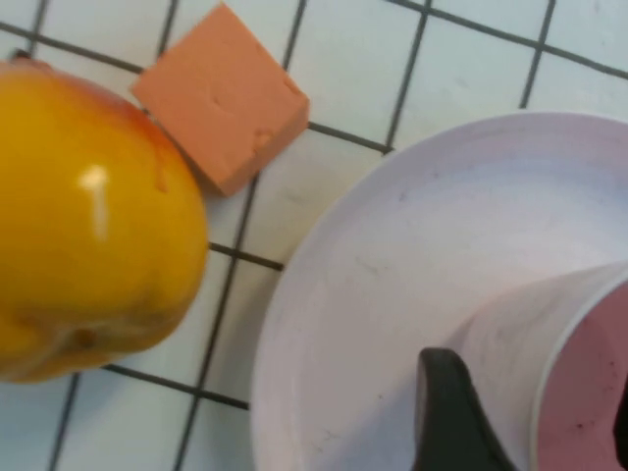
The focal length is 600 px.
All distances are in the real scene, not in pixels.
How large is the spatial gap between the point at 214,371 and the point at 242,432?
22 mm

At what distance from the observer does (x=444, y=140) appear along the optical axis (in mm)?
186

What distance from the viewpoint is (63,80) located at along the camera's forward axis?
139mm

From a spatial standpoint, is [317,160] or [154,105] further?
[317,160]

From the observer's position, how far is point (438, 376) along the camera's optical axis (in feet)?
0.327

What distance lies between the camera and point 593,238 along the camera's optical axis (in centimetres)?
20.0

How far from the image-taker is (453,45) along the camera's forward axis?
204 millimetres

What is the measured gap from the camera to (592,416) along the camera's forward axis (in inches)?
7.50

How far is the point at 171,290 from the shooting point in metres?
0.145

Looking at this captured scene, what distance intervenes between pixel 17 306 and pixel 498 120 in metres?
0.143

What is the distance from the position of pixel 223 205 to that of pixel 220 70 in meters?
0.050

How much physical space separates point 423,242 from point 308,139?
0.052 meters

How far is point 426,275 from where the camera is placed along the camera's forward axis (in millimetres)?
198

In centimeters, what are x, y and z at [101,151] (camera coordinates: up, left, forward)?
(1.9, 4.6, 12.9)

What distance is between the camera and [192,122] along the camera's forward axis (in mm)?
164

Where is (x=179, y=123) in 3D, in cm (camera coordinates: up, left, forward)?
(3.2, 3.7, 16.3)

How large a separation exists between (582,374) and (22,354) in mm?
162

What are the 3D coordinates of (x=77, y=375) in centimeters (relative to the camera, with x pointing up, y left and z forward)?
(-4.4, 7.8, 19.7)

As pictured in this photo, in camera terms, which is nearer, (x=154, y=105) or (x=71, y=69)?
(x=154, y=105)

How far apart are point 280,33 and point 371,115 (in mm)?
41
